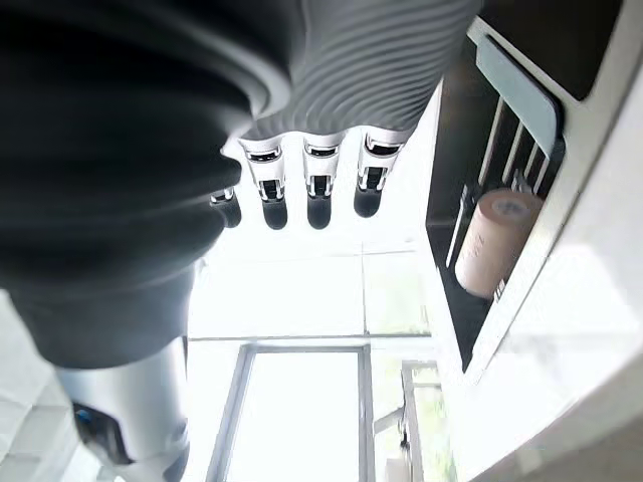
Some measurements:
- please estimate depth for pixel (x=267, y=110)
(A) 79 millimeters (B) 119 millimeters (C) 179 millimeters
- (A)
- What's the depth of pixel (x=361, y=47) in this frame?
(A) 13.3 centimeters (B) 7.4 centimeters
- (B)
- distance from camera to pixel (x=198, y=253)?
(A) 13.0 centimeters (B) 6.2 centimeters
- (B)
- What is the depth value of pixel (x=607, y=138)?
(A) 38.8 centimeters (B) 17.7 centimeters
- (B)
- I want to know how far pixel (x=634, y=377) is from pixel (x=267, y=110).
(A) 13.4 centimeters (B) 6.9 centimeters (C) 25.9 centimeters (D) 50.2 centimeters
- (C)
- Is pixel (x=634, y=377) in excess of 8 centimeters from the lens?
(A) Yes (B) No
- (A)
